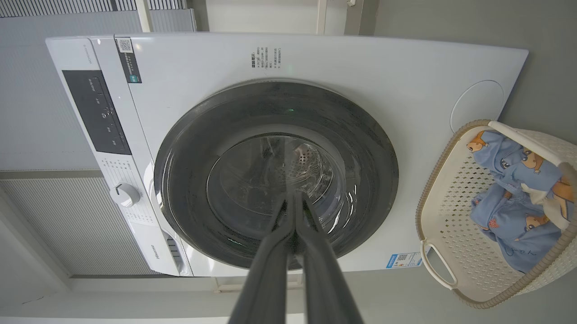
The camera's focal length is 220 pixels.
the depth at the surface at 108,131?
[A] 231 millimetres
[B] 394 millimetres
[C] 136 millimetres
[B]
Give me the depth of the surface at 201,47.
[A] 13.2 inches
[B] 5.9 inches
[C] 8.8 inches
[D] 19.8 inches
[A]
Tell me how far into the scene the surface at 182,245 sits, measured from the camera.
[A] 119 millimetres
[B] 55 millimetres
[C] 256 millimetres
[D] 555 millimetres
[D]
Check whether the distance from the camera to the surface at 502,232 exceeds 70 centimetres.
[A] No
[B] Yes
[A]
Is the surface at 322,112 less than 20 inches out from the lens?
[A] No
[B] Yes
[B]
